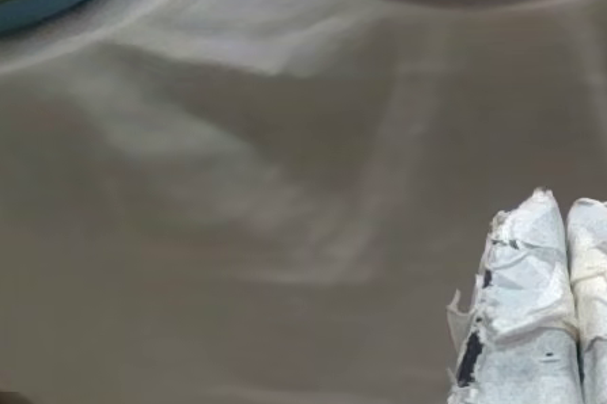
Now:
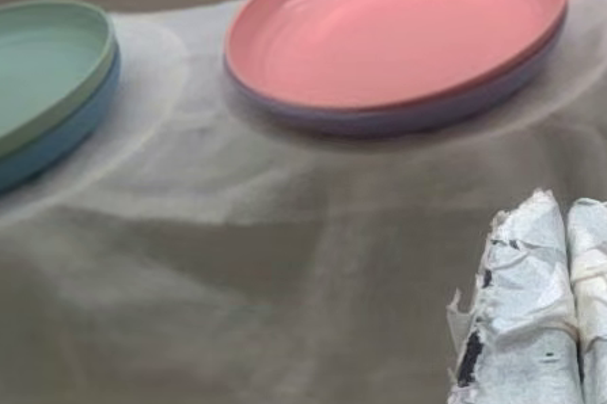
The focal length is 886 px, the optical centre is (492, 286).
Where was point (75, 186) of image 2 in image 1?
[122, 20]
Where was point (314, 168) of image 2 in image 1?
[380, 19]
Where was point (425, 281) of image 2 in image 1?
[492, 152]
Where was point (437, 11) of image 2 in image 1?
out of view
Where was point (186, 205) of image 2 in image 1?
[241, 49]
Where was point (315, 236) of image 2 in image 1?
[377, 94]
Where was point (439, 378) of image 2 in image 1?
hidden
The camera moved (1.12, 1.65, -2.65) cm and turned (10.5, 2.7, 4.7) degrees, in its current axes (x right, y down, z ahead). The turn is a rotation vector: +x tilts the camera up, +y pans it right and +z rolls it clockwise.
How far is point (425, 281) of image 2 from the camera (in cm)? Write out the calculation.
In image 1: (492, 152)
Lens distortion: small
With the camera's turn undone = (492, 152) rotated by (-10.5, -2.7, -4.7) degrees = (446, 317)
Shift in y = 317 - 281 = 36 px
Pixels from centre = 317 - 286 = 31 px
Depth = (focal length · move down - pixels from centre · move ahead) / shift = (886 · 1.65 - 31 · (-2.65)) / 36 = (1461.9 - (-82.15)) / 36 = 1544.05 / 36 = 42.9 cm
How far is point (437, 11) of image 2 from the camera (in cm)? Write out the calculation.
In image 1: out of view, so can't triangulate
Estimated depth ≈ 50.1 cm
